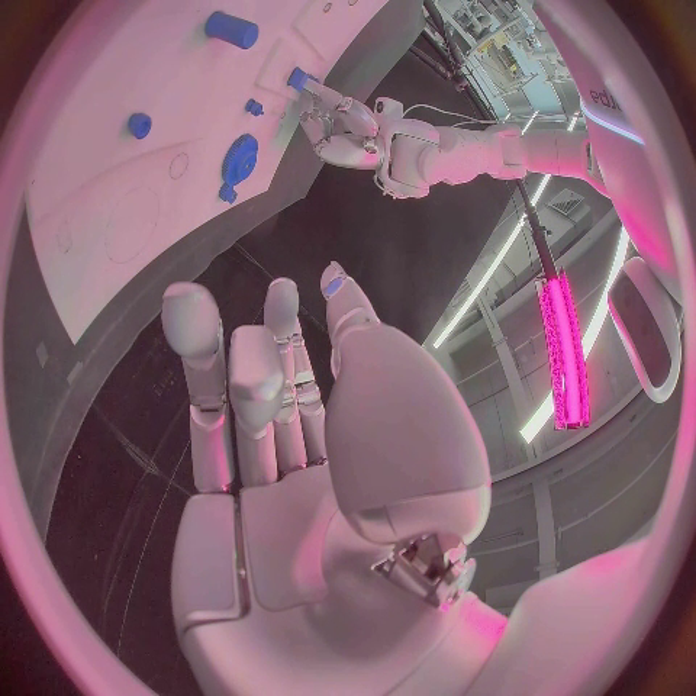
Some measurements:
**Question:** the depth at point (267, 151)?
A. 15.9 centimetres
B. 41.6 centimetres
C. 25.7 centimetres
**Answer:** C

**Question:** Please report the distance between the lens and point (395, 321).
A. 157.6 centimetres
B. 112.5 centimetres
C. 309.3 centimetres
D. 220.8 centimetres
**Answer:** B

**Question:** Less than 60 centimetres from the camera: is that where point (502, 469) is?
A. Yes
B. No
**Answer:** B

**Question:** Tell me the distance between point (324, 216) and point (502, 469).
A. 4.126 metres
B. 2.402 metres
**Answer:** B

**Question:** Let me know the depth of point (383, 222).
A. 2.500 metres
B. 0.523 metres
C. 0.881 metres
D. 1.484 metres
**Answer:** C

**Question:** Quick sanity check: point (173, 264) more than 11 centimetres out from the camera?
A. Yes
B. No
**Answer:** A

